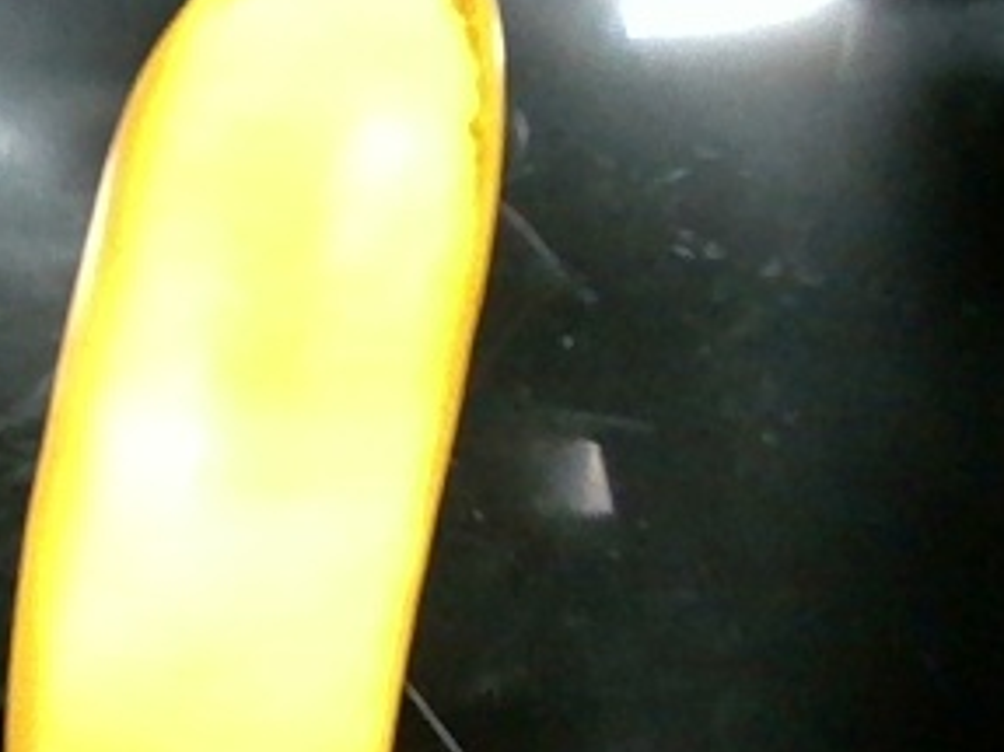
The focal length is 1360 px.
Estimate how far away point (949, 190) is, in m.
0.154
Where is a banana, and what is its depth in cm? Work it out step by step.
Position in the image: (264, 365)
Edges: (43, 447), (438, 495)
Span in pixels = √((438 − 43)² + (495 − 447)²) = 398 px
Real span ≈ 3.4 cm
Depth = focal length × real span ÷ span in pixels = 1360 × 3.4 ÷ 398 = 11.6 cm
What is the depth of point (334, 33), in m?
0.110
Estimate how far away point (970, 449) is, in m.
0.157
